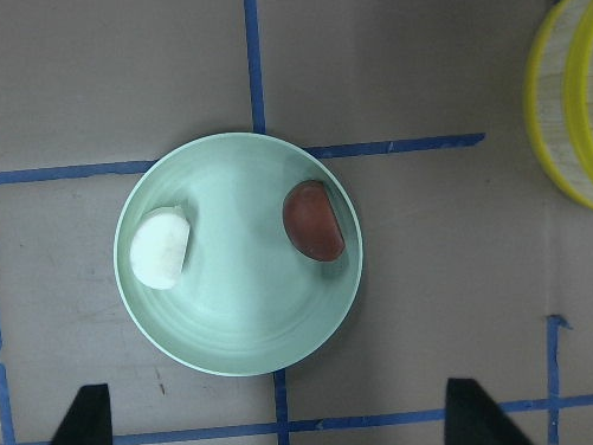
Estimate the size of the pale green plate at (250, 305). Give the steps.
Real span ≈ 19.9 cm
Opposite edges: (114, 255), (361, 255)
Apparent span = 361 − 114 = 247 px
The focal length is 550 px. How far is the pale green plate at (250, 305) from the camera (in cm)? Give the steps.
Distance = focal length × real span / apparent span = 550 × 19.9 / 247 = 44.3 cm
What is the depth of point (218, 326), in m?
0.470
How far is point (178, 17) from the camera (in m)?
0.444
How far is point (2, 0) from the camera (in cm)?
44.1
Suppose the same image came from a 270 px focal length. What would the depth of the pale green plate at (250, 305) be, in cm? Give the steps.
Distance = focal length × real span / apparent span = 270 × 19.9 / 247 = 21.8 cm
